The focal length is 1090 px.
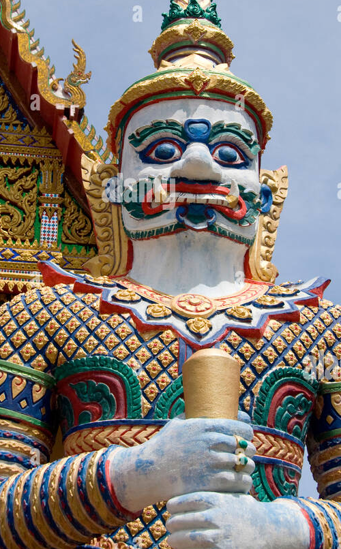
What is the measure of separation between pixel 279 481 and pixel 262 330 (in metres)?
0.60

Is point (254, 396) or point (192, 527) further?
point (254, 396)

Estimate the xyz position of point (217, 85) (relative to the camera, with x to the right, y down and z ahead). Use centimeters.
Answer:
(21, -84, 479)

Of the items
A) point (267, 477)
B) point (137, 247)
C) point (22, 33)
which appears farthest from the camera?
point (22, 33)

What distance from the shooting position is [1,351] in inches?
168

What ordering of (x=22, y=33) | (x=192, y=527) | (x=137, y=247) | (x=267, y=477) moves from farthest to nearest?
(x=22, y=33), (x=137, y=247), (x=267, y=477), (x=192, y=527)

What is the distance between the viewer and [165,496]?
11.4ft

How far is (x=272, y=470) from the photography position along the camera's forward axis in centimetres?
410

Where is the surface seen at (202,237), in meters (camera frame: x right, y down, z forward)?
(0.14, -0.16, 4.63)

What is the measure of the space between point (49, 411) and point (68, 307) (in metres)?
0.42

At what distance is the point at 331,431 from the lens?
4324 millimetres

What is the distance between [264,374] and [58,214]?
3822mm

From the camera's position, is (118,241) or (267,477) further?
(118,241)

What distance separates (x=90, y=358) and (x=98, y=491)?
77 cm

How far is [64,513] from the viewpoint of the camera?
3620mm

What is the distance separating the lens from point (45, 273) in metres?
4.80

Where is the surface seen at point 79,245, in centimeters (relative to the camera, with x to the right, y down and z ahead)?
(-65, -21, 772)

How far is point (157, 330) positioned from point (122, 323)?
0.47 ft

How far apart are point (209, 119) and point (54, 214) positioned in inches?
128

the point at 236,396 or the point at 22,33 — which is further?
the point at 22,33

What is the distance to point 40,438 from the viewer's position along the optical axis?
4213mm

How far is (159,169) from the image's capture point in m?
4.65

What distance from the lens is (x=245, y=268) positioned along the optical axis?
16.3ft
